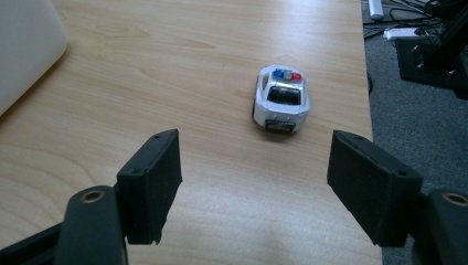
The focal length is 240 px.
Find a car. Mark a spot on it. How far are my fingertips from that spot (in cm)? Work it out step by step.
Where the fingertips would meet: at (252, 150), depth ≈ 11.2 cm
Car: at (280, 99), depth ≈ 17.3 cm
Forward = object depth - fingertip depth = 17.3 - 11.2 = 6.1 cm
Right of the fingertips ≈ 2.6 cm
Down from the fingertips ≈ -3.2 cm
Total distance = √(forward² + right² + down²) = √(6.1² + 2.6² + (-3.2)²) = 7.4 cm
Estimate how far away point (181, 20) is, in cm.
26.8
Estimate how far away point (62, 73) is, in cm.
21.8
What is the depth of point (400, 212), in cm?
7.1
